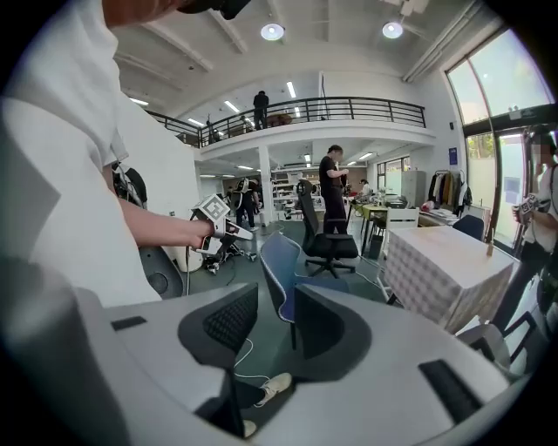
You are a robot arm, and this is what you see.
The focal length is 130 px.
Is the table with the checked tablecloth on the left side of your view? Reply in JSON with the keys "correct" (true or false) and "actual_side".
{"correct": false, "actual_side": "right"}

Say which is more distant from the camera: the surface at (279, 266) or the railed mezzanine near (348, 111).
railed mezzanine near (348, 111)

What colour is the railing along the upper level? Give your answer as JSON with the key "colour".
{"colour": "black"}

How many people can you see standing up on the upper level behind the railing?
You can see one person up there.

